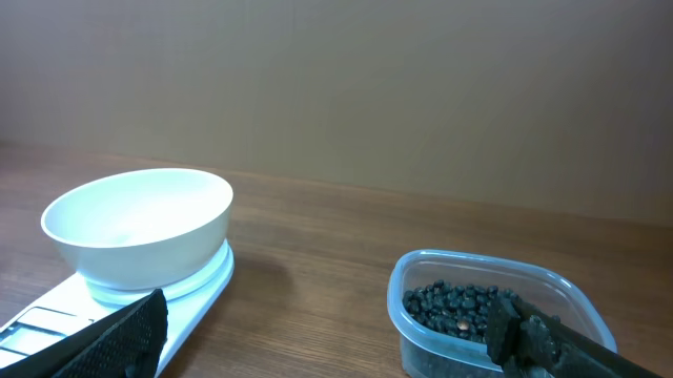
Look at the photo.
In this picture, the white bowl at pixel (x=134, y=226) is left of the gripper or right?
Left.
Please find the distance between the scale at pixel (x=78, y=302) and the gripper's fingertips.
330mm.
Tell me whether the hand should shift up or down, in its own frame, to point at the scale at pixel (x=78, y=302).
Down.
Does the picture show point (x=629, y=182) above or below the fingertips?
Above.
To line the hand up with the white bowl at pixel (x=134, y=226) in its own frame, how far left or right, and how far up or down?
Left by 231mm; down by 131mm.
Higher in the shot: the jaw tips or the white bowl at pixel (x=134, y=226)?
The white bowl at pixel (x=134, y=226).
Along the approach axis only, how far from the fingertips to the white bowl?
264mm.
